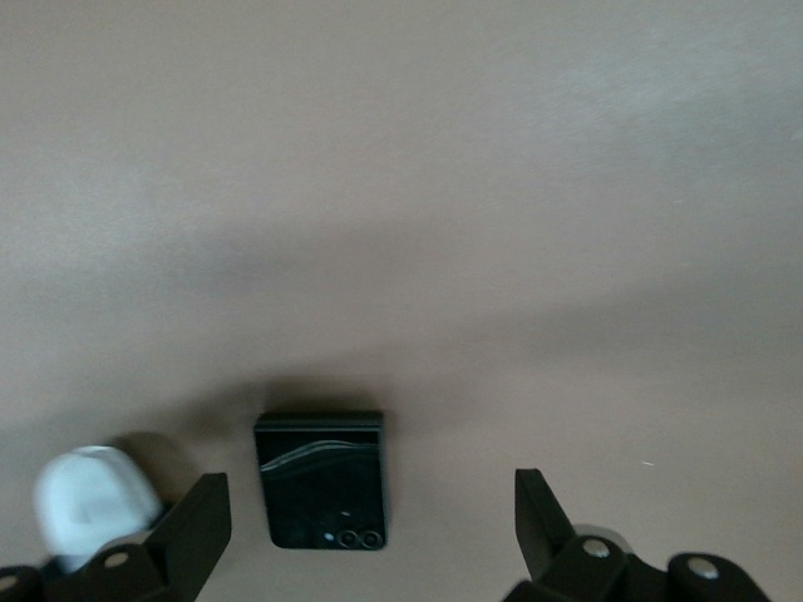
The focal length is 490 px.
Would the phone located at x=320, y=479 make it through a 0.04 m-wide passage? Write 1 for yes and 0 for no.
0
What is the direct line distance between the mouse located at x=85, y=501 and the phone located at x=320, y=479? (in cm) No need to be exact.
13 cm
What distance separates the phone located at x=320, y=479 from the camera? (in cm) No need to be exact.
26 cm
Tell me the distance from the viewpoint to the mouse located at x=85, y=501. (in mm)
257 mm
